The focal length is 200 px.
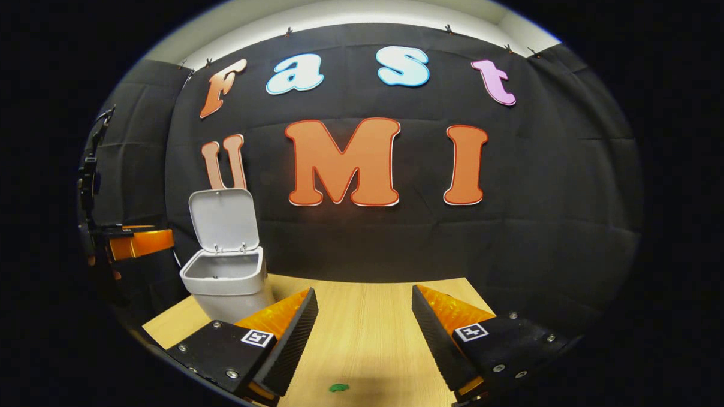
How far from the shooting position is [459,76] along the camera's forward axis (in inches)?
21.29

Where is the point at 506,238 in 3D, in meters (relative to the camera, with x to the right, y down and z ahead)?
(0.655, 0.176, 0.694)

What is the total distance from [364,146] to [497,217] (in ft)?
2.05

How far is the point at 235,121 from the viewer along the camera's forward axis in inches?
21.80

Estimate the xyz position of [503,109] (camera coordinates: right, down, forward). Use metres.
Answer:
(0.593, -0.441, 0.559)

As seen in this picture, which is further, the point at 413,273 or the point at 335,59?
the point at 413,273

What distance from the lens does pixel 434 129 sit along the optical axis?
60.0cm

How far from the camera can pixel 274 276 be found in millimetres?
743

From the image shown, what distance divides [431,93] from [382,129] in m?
0.25

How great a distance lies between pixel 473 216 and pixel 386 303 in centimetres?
48.7

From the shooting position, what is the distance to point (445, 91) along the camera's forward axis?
0.56 m

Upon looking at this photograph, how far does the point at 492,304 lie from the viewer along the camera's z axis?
2.666ft

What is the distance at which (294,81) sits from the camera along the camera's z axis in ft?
1.82

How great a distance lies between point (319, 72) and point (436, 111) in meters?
0.45

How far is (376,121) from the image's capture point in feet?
1.96

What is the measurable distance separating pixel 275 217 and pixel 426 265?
0.63m

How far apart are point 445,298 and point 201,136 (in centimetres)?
93.9

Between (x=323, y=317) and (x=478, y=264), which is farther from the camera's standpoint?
(x=478, y=264)

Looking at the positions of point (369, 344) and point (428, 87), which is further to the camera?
point (428, 87)

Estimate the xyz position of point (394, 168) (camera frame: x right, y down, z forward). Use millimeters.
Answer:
(108, -132, 637)

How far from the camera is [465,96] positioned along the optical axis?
0.56 metres
